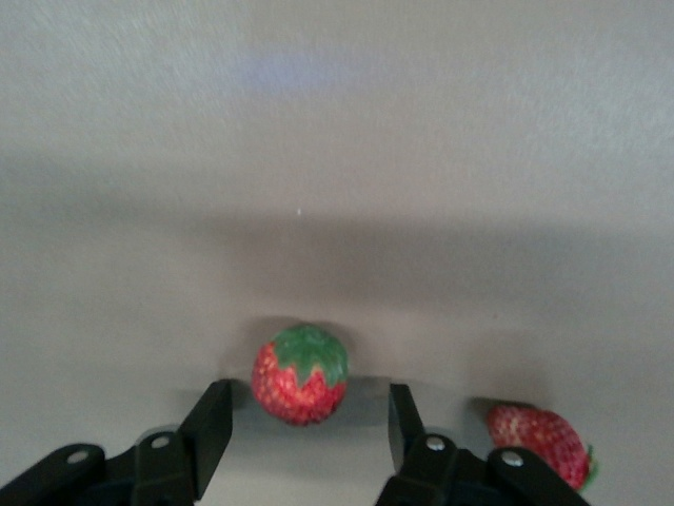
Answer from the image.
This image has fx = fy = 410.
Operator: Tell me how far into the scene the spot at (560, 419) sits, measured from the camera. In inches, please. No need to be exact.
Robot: 6
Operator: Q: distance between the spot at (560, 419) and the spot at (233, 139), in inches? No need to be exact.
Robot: 6
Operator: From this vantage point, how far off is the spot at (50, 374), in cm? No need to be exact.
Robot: 15
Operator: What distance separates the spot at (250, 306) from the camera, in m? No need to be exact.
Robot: 0.15
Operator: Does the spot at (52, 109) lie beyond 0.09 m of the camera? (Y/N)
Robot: Y
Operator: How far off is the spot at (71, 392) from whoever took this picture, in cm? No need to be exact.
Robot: 15
